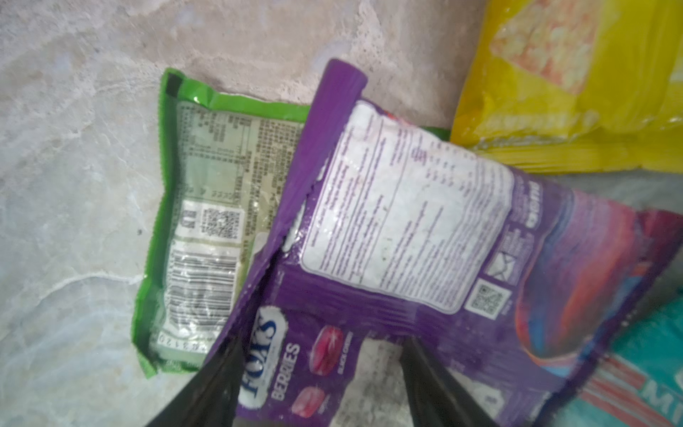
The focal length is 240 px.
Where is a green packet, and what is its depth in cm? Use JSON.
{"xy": [228, 138], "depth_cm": 9.8}
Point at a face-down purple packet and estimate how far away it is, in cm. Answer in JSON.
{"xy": [435, 245], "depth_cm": 8.1}
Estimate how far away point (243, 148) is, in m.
0.098
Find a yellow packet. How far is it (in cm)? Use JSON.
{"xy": [572, 96], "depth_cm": 9.4}
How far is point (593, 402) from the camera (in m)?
0.099
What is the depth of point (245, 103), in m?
0.101
